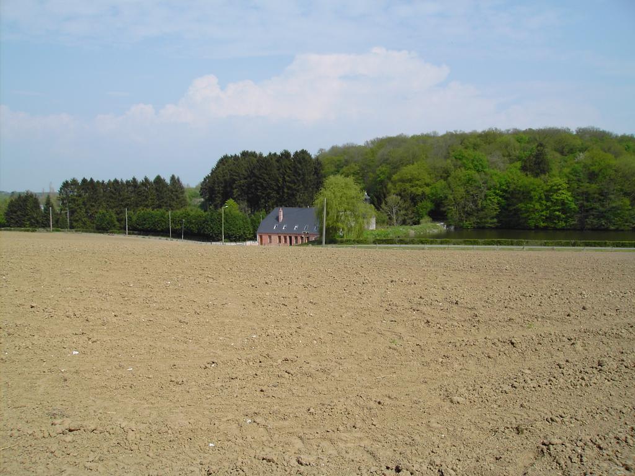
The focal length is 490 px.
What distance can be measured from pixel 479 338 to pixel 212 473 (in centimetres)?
689

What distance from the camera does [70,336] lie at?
1064cm

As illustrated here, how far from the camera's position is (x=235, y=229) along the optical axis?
258 ft

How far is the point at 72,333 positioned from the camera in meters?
10.9

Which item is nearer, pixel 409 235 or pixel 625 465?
pixel 625 465

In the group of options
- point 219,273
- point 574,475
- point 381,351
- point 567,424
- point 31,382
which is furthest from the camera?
point 219,273

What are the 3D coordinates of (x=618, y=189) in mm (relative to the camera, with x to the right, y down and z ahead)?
(43369, -7012, 70188)

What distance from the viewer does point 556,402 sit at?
24.7 feet

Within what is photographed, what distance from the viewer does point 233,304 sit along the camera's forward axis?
44.8 feet

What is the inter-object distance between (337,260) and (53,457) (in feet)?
60.7

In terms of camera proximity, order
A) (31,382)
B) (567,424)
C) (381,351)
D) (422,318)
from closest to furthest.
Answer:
1. (567,424)
2. (31,382)
3. (381,351)
4. (422,318)

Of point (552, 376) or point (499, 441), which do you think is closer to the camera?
point (499, 441)

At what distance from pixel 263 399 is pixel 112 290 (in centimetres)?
875

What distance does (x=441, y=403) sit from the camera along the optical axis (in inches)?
301

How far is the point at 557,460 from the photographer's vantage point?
238 inches

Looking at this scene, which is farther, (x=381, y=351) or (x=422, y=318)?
(x=422, y=318)

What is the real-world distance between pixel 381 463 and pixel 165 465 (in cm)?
270

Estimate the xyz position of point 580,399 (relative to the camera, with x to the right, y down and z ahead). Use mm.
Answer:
(4092, 2511, 7574)

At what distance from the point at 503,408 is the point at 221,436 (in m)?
4.23

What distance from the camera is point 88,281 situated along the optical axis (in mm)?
15883

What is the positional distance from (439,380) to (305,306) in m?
5.60

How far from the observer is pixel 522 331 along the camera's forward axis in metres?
11.3

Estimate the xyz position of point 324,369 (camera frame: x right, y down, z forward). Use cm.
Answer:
(12, 244, 904)
